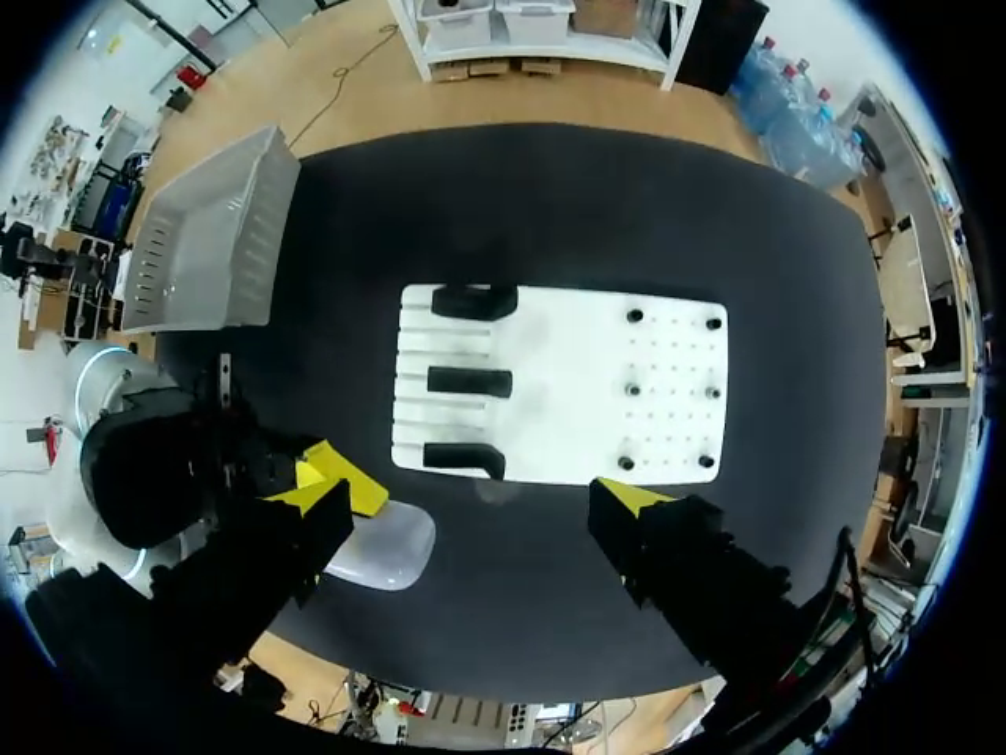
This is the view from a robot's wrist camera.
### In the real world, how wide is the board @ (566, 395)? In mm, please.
About 161 millimeters.

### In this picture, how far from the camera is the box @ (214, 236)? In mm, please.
About 340 millimeters.

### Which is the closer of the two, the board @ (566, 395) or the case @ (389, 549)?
The case.

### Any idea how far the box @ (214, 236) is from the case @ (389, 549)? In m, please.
About 0.50 meters.

